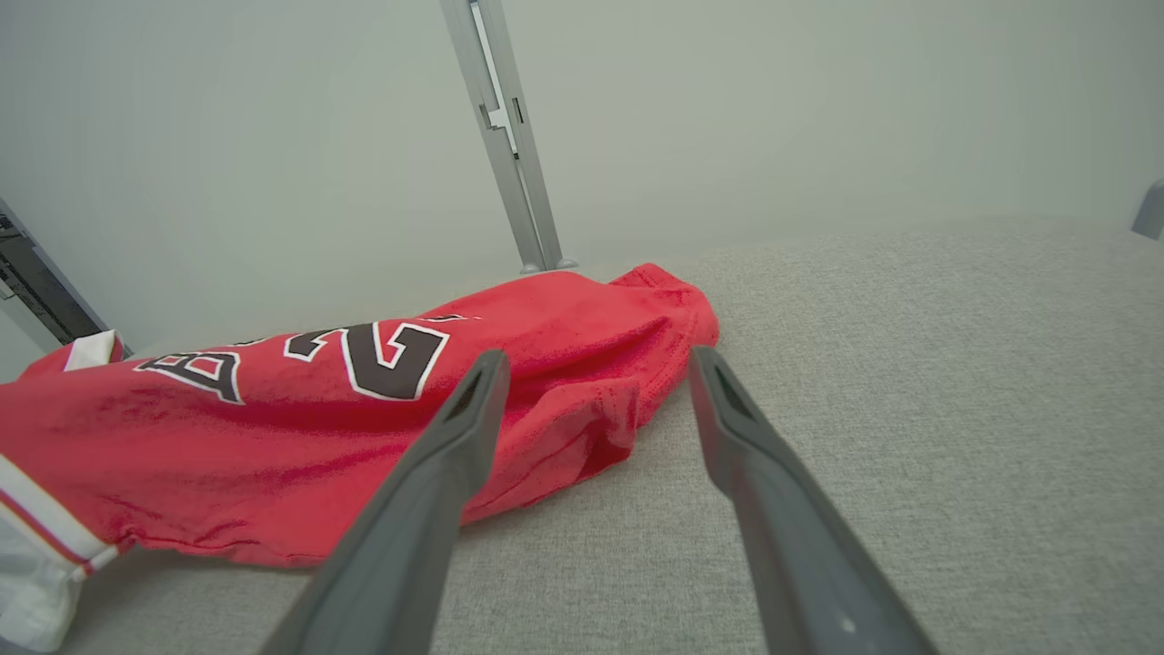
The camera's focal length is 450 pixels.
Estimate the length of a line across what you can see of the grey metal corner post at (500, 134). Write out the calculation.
Physical size: about 7.6 cm
Opposite edges: (483, 140), (530, 126)
Apparent size = sqrt((530 - 483)^2 + (140 - 126)^2) = 49 px
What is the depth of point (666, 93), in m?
0.62
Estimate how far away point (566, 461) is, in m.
0.21
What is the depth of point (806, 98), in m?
0.60
